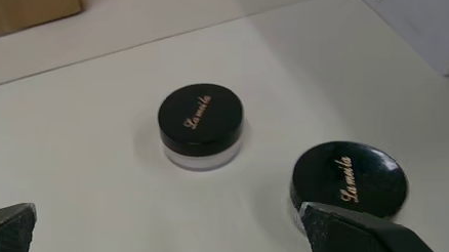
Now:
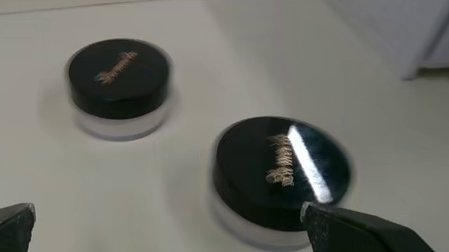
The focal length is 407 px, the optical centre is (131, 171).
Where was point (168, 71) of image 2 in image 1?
[239, 109]
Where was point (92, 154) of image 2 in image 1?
[187, 184]
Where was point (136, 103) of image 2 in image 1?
[219, 142]
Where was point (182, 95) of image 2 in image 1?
[250, 121]
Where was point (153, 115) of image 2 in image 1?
[231, 148]
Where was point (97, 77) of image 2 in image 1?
[185, 123]
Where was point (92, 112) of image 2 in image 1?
[183, 152]
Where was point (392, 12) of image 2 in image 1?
[429, 17]
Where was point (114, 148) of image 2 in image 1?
[203, 177]
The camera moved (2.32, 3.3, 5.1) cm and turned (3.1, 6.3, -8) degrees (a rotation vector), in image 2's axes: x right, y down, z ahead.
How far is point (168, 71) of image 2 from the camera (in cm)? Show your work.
In image 1: (239, 109)
Lens distortion: small
Corrected for the turn = (239, 109) rotated by (-3.1, -6.3, 8) degrees = (198, 145)
Shift in y = 145 − 71 = 74 px
Pixels from centre = 145 − 171 = -26 px
Depth = (focal length × move down − pixels from centre × move ahead) ÷ shift = (407 × 3.3 − (-26) × 5.1) ÷ 74 = (1343.1 − (-132.6)) ÷ 74 = 1475.7 ÷ 74 = 19.9 cm
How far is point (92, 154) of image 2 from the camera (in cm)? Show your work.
In image 1: (187, 184)
Lens distortion: small
Corrected for the turn = (187, 184) rotated by (-3.1, -6.3, 8) degrees = (138, 210)
Shift in y = 210 − 154 = 56 px
Pixels from centre = 210 − 171 = 39 px
Depth = (focal length × move down − pixels from centre × move ahead) ÷ shift = (407 × 3.3 − 39 × 5.1) ÷ 56 = (1343.1 − 198.9) ÷ 56 = 1144.2 ÷ 56 = 20.4 cm
